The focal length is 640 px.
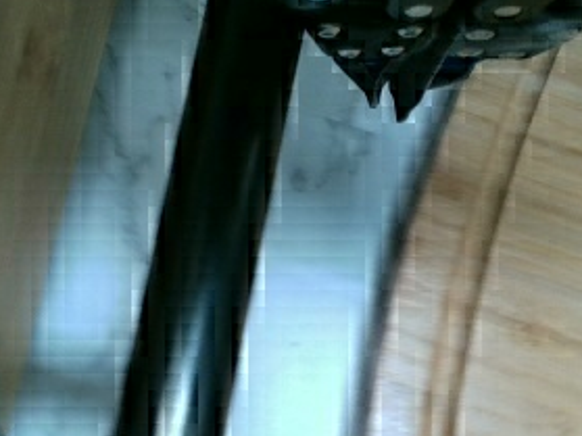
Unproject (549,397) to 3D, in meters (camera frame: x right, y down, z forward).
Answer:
(0.077, 0.053, 0.196)

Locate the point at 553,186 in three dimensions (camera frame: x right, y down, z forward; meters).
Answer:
(0.082, -0.010, 0.205)

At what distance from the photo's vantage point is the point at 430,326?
19.7 cm

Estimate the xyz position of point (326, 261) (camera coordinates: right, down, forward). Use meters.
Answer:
(0.011, 0.014, 0.207)

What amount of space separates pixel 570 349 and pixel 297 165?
3.97 inches

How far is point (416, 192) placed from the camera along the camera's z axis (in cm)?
20.9

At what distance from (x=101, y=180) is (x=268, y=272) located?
6.2cm

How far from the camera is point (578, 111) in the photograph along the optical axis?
0.21 meters

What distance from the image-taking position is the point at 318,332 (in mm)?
203

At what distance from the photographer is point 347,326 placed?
0.20m

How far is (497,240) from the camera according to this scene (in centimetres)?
20.2

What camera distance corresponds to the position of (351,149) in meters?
0.21

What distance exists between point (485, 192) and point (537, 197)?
0.053 ft

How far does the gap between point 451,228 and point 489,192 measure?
0.054 ft

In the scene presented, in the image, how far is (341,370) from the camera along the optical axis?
0.660 feet

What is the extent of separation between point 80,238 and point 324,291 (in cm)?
8.0

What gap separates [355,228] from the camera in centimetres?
21.0

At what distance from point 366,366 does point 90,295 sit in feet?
0.29
